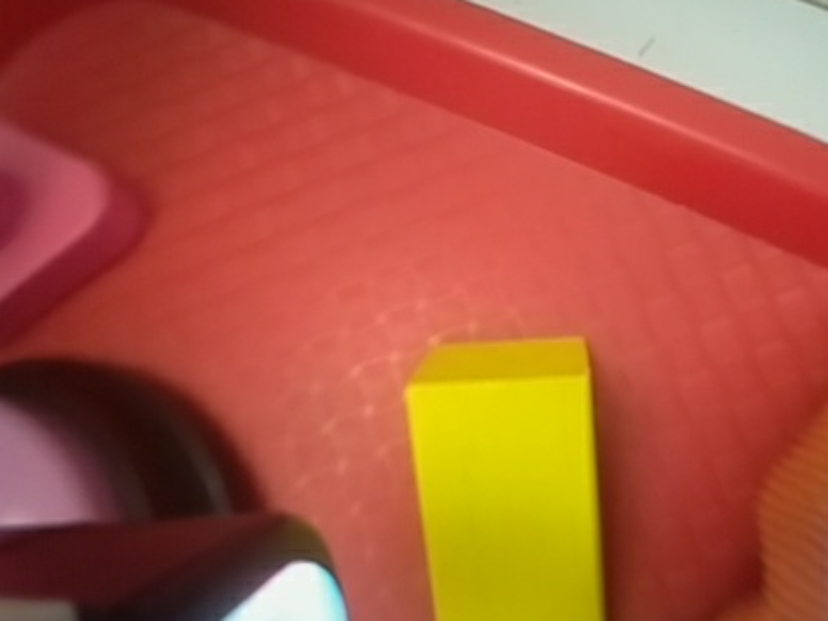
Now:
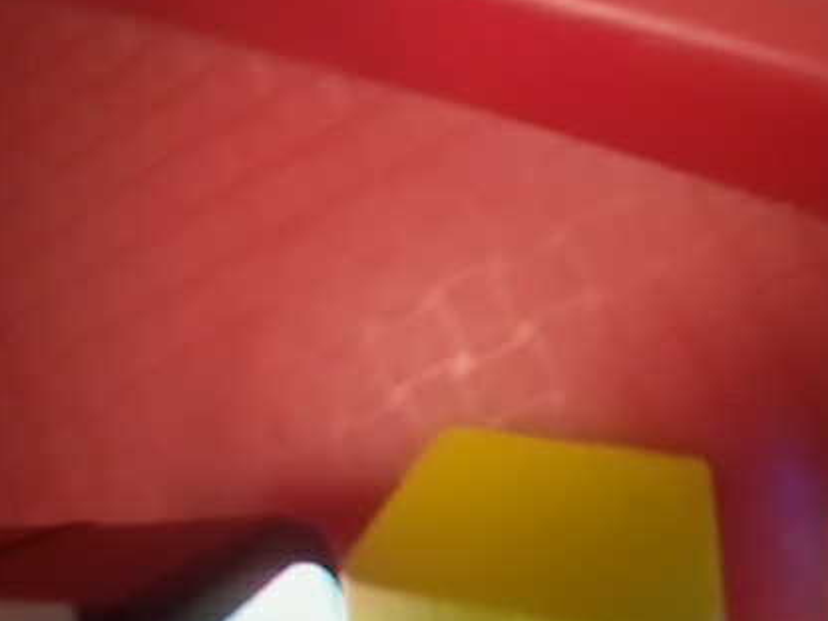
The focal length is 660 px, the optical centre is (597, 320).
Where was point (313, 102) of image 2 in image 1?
[422, 119]
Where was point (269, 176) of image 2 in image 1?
[391, 157]
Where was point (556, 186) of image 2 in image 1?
[560, 183]
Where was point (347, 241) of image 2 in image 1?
[436, 200]
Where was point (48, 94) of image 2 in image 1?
[240, 87]
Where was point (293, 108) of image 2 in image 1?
[410, 121]
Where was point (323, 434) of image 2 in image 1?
[410, 307]
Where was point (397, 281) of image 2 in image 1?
[463, 225]
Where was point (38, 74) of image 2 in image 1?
[232, 73]
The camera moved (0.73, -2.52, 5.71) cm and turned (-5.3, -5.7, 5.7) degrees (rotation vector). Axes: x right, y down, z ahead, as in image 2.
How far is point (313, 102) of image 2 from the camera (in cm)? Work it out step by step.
Match in image 1: (422, 119)
Lens distortion: small
With the camera's turn undone = (422, 119) rotated by (5.3, 5.7, -5.7) degrees = (464, 71)
Parallax in x = 464 - 313 = 151 px
Pixels from centre = 464 - 597 = -133 px
Depth = (focal length × move right - pixels from centre × move ahead) / parallax = (660 × 0.73 - (-133) × 5.71) / 151 = (481.8 - (-759.43)) / 151 = 1241.23 / 151 = 8.2 cm
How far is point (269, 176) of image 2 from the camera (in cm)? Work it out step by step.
Match in image 1: (391, 157)
Lens distortion: small
With the camera's turn undone = (391, 157) rotated by (5.3, 5.7, -5.7) degrees = (439, 114)
Parallax in x = 439 - 269 = 170 px
Pixels from centre = 439 - 597 = -158 px
Depth = (focal length × move right - pixels from centre × move ahead) / parallax = (660 × 0.73 - (-158) × 5.71) / 170 = (481.8 - (-902.18)) / 170 = 1383.98 / 170 = 8.1 cm
